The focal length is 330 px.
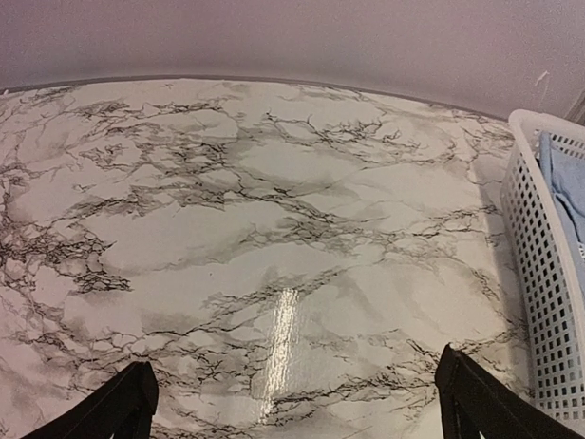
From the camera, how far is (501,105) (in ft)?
1.424

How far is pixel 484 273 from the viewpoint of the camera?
29.4 cm

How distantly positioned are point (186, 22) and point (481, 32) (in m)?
0.412

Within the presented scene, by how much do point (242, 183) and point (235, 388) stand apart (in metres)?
0.203

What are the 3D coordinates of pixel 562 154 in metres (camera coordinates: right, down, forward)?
(0.303, -0.072, 0.276)

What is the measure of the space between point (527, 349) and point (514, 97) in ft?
1.248

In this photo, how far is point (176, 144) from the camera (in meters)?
0.371

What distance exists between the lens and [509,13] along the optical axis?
30.7cm

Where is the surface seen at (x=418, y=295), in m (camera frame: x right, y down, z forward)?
(0.116, 0.070, 0.282)

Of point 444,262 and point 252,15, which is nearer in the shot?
point 444,262

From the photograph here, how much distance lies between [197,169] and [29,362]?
0.276m

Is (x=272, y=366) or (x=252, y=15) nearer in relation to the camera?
(x=272, y=366)

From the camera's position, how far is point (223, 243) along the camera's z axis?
30.5cm

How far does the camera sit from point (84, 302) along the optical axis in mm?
265

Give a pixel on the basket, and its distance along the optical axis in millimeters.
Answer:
(547, 278), 221 millimeters

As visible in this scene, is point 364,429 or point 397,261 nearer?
point 364,429

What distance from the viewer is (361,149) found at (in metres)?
0.374

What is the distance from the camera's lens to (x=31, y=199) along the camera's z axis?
0.326 m
